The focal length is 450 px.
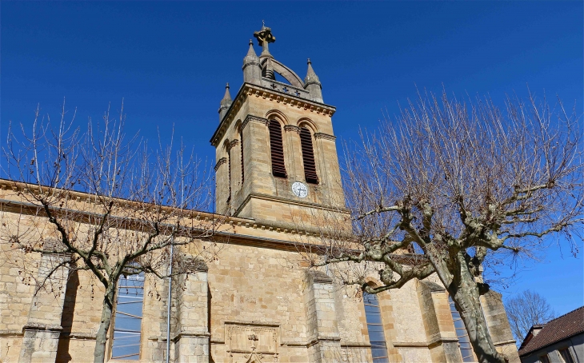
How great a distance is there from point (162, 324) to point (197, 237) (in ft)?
9.82

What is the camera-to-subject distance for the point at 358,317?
16.3 metres

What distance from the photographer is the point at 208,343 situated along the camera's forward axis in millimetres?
12273

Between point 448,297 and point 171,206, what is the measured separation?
12602mm

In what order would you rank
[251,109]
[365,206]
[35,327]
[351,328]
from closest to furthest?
[35,327] < [365,206] < [351,328] < [251,109]

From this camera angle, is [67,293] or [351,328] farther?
[351,328]

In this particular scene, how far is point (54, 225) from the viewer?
12766mm

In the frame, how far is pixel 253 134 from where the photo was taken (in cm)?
2042

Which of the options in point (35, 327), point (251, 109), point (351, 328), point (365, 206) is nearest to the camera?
point (35, 327)

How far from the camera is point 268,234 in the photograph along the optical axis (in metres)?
17.1

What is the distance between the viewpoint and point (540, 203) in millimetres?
10570

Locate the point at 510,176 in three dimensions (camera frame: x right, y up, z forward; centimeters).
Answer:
(505, 12, 1045)

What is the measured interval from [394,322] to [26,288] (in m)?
12.2

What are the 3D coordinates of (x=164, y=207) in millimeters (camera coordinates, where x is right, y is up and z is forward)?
(-3634, -740, 12844)

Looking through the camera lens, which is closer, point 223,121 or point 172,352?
point 172,352

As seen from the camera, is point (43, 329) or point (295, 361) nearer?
point (43, 329)

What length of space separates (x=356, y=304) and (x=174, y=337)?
6.90 m

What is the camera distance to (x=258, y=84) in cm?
2217

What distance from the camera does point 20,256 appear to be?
12.1 m

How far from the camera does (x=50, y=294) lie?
37.0 feet

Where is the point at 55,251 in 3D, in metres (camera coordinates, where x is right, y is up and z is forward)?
(-4.78, -1.42, 9.12)

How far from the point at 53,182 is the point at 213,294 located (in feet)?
22.1

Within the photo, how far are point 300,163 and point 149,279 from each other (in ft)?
32.2
